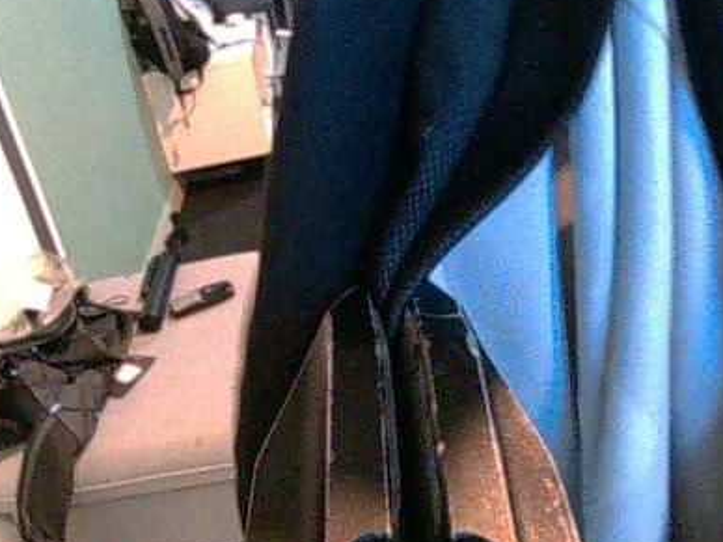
Let me know the depth of the black bag at column 32, row 397. Tell me briefly. The camera is 97.5 centimetres from the black bag at column 32, row 397.
Between the grey bench at column 163, row 416 and the spot at column 405, row 420, what's the distance? Tell me briefly. That's roughly 97.3 centimetres.
The grey bench at column 163, row 416 and the dark fabric at column 477, row 43: which one is nearer to the camera? Tell me briefly. The nearer one is the dark fabric.
i need the depth for the spot at column 416, row 433
Tell me briefly. Maybe 7.9 centimetres.
Which is at a greater distance from the camera, the spot at column 390, row 533 or the spot at column 567, row 120? Tell me briefly. That would be the spot at column 567, row 120.
Depth reading at the spot at column 274, row 311? Tell me briefly. Close to 10.1 centimetres.
Estimate how far from the lens the spot at column 405, row 420 is. Tell me briefly. About 8.3 centimetres from the camera.
The black bag at column 32, row 397 to the dark fabric at column 477, row 43, how far? Tell me briefly. My estimate is 99.7 centimetres.
